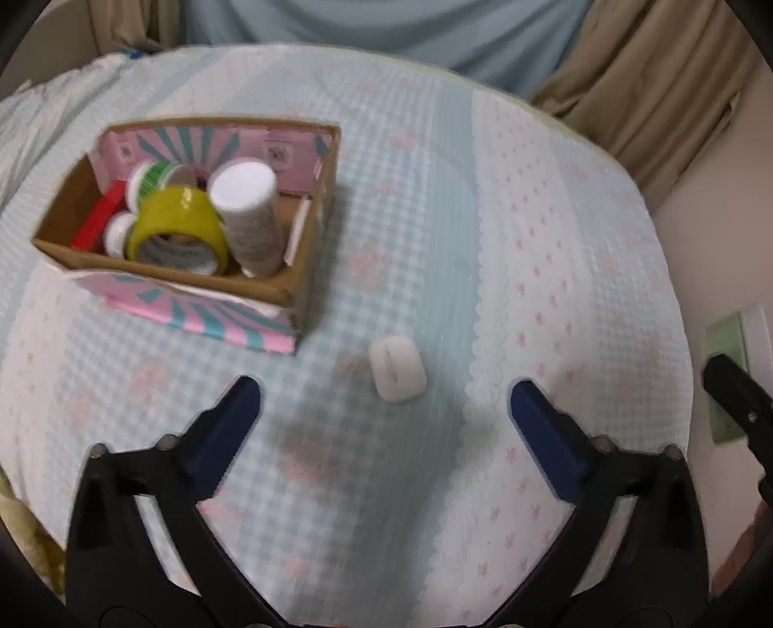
Query: Is the pixel column number of the green-striped jar higher than that of the image's centre column?
1: yes 2: no
Result: 2
Query: Which way should the yellow tape roll slide to reach the nearer side edge of the photo, right or left?
1: left 2: right
Result: 1
